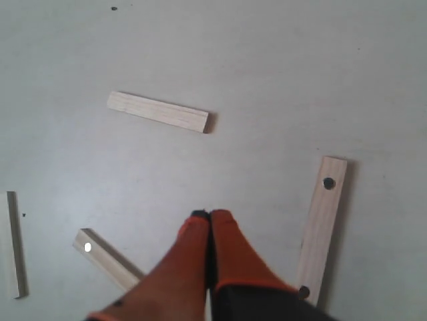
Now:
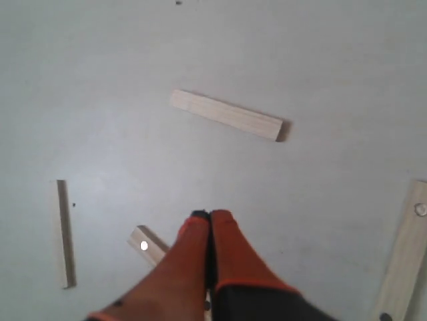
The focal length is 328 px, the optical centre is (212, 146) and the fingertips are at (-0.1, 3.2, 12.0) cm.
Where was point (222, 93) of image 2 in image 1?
[155, 92]
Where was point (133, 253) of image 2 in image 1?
[79, 256]
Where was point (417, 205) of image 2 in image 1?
[325, 179]
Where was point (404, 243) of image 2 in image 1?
[316, 216]
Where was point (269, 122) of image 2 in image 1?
[197, 115]
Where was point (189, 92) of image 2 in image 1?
[126, 93]
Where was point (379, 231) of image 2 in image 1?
[294, 207]
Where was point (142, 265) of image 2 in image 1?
[88, 266]
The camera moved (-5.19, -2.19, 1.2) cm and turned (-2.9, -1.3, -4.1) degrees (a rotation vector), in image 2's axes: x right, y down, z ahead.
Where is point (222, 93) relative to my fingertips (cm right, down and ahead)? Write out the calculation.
Same point in image 1: (155, 92)
Lens distortion: small
Corrected for the turn = (155, 92) rotated by (2.9, 1.3, 4.1) degrees = (167, 71)
Disparity in x = 167 - 222 = -55 px
Pixels from centre = 167 - 212 = -45 px
Depth = (focal length * move right - pixels from centre * move ahead) / disparity = (328 * (-5.19) - (-45) * 1.2) / (-55) = (-1702.32 - (-54)) / (-55) = -1648.32 / (-55) = 30.0 cm
Right of the camera = (x - centre x) * depth / focal length = (222 - 212) * 30.0 / 328 = 0.9 cm
Down from the camera = (y - centre y) * depth / focal length = (93 - 146) * 30.0 / 328 = -4.8 cm
Offset = (right, down, depth) - fingertips = (0.9, -4.8, 30.0) - (-0.1, 3.2, 12.0) = (1.0, -8.0, 18.0) cm
Would the fingertips close on that exact spot? no
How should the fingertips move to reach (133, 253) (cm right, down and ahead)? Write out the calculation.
Same point in image 1: (79, 256)
Lens distortion: small
Corrected for the turn = (79, 256) rotated by (2.9, 1.3, 4.1) degrees = (83, 228)
Disparity in x = 83 - 133 = -50 px
Pixels from centre = 83 - 212 = -129 px
Depth = (focal length * move right - pixels from centre * move ahead) / disparity = (328 * (-5.19) - (-129) * 1.2) / (-50) = (-1702.32 - (-154.8)) / (-50) = -1547.52 / (-50) = 31.0 cm
Right of the camera = (x - centre x) * depth / focal length = (133 - 212) * 31.0 / 328 = -7.5 cm
Down from the camera = (y - centre y) * depth / focal length = (253 - 146) * 31.0 / 328 = 10.1 cm
Offset = (right, down, depth) - fingertips = (-7.5, 10.1, 31.0) - (-0.1, 3.2, 12.0) = (-7.4, 6.9, 19.0) cm
Would the fingertips close on that exact spot? no
